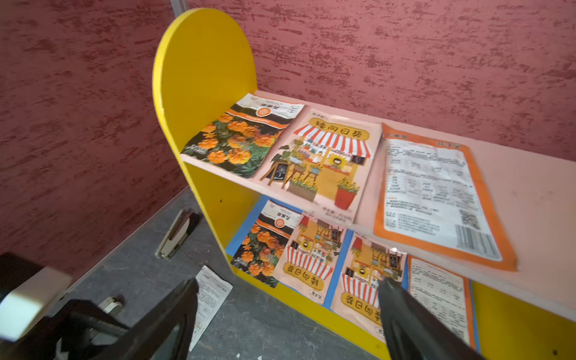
**Left or right: which way must the jaws travel to line up with the orange-edged bag at 436,193?**
right

**Range to the orange-edged bag at 436,193?**
21.3 centimetres

